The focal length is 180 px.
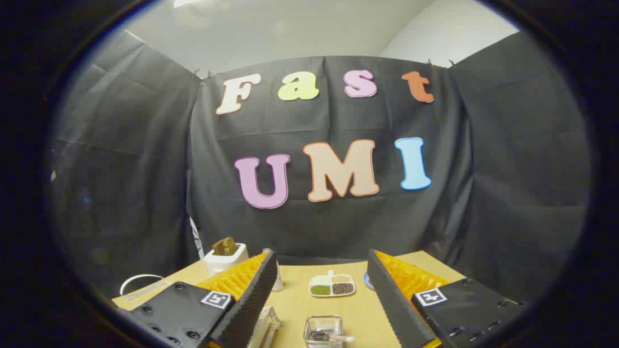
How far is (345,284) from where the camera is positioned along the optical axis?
0.514 meters

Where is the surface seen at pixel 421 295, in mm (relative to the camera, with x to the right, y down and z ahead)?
(50, 64, 55)

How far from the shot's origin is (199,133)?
0.956 metres

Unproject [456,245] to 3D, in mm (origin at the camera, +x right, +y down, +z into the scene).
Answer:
(793, 443, 695)

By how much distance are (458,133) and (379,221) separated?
27.60 inches

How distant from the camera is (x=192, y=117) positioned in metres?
0.971

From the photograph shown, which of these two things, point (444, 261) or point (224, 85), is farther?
point (224, 85)

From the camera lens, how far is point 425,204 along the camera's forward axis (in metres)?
0.756

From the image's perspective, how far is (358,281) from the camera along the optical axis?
541mm

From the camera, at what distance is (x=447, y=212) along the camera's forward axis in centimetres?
73.5

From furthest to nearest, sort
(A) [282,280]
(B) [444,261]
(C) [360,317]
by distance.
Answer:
(B) [444,261], (A) [282,280], (C) [360,317]

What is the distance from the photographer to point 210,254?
0.510 metres

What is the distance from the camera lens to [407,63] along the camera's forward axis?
0.865 m

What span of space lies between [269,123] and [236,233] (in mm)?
688

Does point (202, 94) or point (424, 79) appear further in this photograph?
point (202, 94)

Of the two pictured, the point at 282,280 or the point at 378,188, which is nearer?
the point at 282,280

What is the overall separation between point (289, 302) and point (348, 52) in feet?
8.532

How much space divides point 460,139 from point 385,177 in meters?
0.521

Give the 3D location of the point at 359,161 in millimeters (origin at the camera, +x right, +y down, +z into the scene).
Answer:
(234, -66, 839)

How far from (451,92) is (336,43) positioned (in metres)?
1.583

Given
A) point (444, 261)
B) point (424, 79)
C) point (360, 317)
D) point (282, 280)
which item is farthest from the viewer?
point (424, 79)

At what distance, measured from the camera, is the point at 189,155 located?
0.942m

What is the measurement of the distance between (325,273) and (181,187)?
0.913 meters
